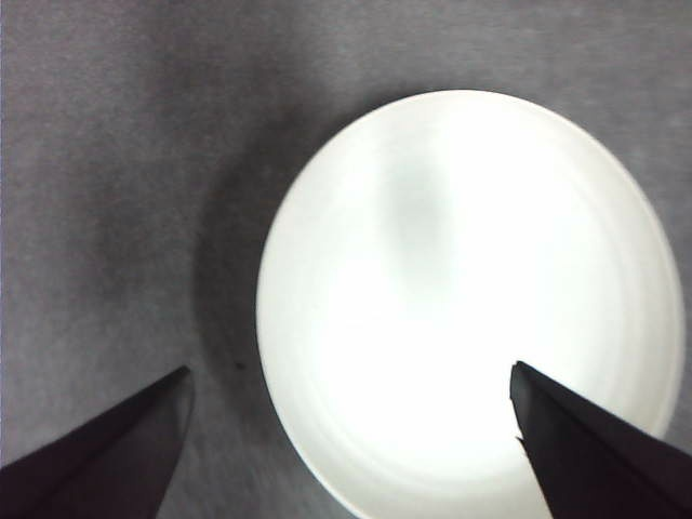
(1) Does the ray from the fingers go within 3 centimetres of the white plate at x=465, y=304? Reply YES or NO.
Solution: NO.
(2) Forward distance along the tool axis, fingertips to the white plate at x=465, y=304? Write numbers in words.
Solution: Twelve centimetres.
